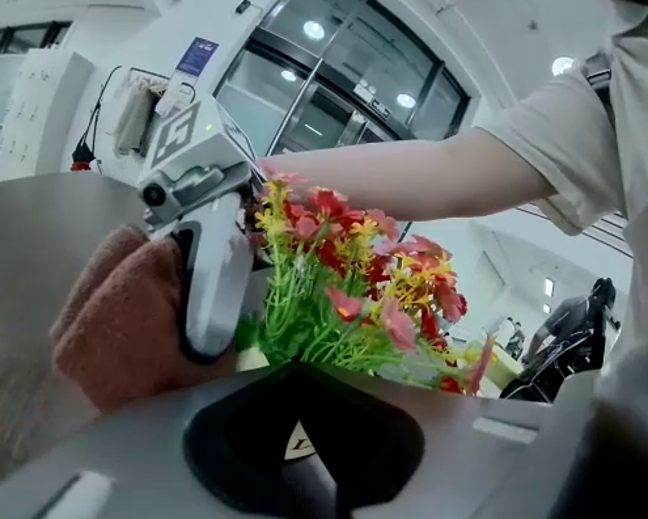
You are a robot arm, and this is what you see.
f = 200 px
Pixel (155, 114) and pixel (305, 140): which is further from the camera?
pixel (305, 140)

Pixel (329, 140) and pixel (279, 117): which is further from the camera?
pixel (329, 140)

Pixel (329, 134) and pixel (270, 100): which is further from the camera?
pixel (329, 134)

